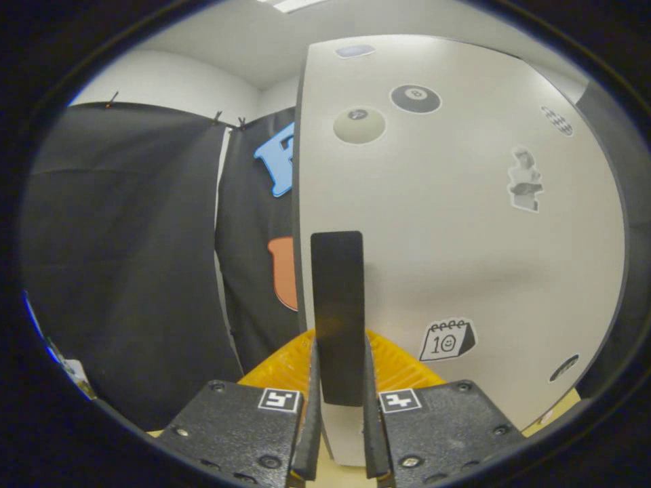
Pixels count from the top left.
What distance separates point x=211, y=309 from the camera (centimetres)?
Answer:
It's about 94.9 cm away.
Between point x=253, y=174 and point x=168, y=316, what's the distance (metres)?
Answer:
About 0.913 m, straight-line.
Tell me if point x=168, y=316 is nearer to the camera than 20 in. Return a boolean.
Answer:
false
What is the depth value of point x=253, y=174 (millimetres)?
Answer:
Point x=253, y=174 sits about 1061 mm away.
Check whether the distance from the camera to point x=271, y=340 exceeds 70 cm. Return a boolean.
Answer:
true
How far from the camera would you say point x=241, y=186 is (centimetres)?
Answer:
About 109.0 cm.
